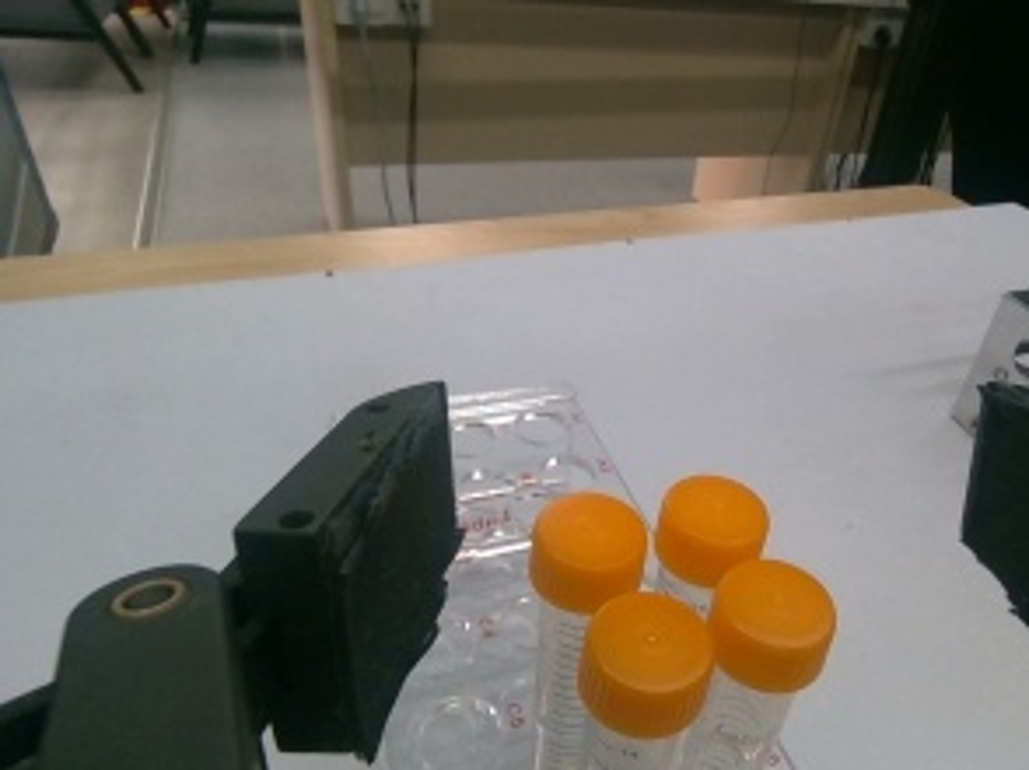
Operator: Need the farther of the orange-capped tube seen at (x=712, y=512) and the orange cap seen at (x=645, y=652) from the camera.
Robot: That's the orange-capped tube.
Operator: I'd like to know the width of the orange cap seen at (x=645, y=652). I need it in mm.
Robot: Around 19 millimetres across.
